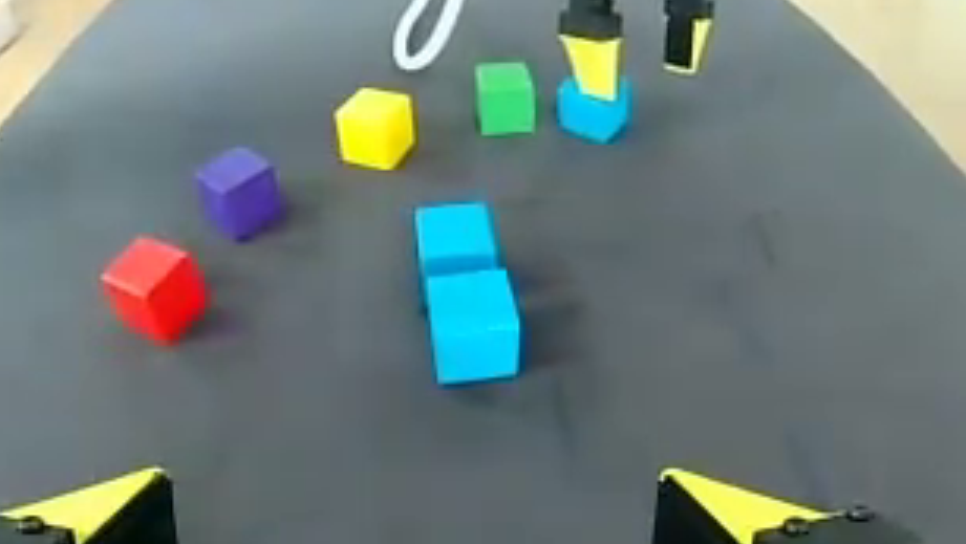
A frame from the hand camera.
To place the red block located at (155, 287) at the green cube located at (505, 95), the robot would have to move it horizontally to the right in the image.
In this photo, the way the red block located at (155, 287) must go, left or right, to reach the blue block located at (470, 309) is right.
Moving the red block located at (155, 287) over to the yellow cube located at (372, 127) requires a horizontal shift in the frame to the right.
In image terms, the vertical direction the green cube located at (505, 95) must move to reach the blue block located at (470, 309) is down.
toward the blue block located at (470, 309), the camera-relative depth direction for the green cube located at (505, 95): closer
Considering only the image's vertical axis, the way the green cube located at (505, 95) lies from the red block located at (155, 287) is up.
